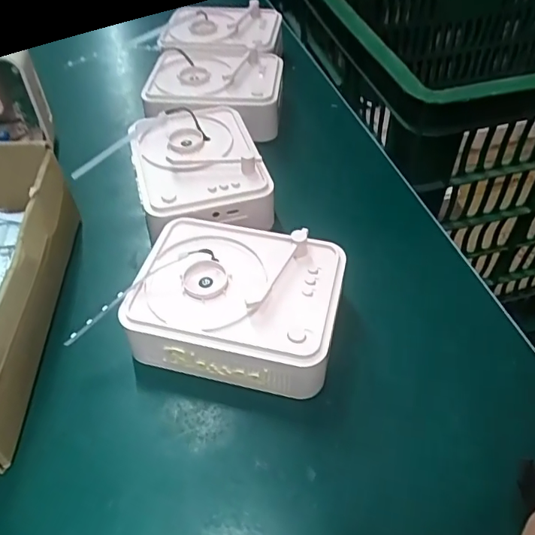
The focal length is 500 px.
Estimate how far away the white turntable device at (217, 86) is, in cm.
48.7
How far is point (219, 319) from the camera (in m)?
0.297
